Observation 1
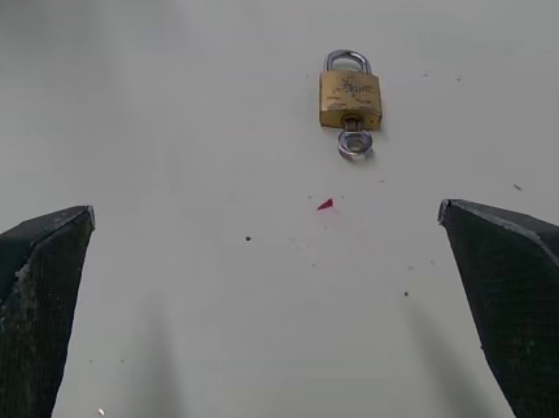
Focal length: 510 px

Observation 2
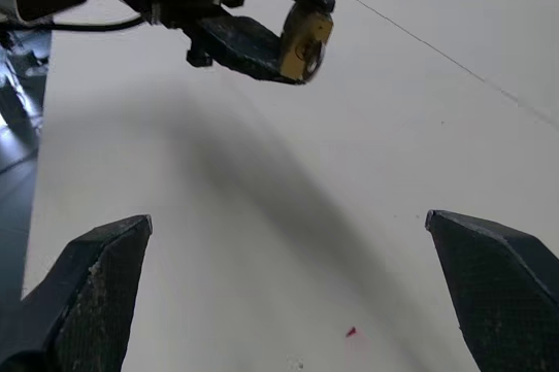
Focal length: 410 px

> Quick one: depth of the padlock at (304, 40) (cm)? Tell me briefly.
Close to 13.9 centimetres.
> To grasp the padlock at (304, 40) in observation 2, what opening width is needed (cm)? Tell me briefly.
1.6 centimetres
